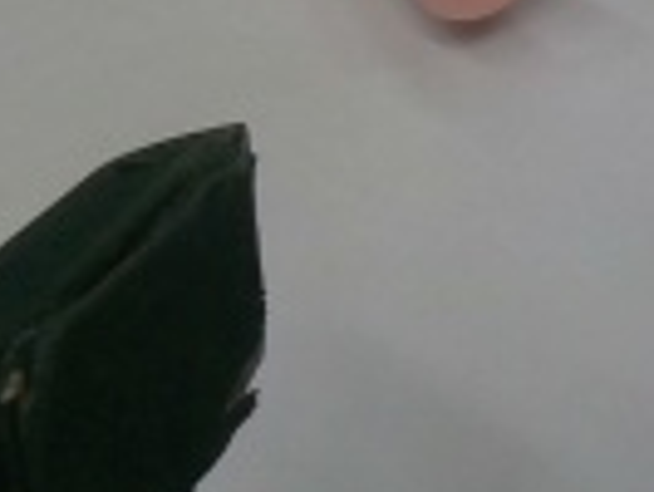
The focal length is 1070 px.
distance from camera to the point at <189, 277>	8.2 centimeters
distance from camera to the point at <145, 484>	7.9 centimeters
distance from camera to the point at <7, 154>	23.3 centimeters
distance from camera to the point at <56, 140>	23.4 centimeters
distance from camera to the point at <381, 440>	17.4 centimeters
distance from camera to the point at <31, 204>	22.2 centimeters
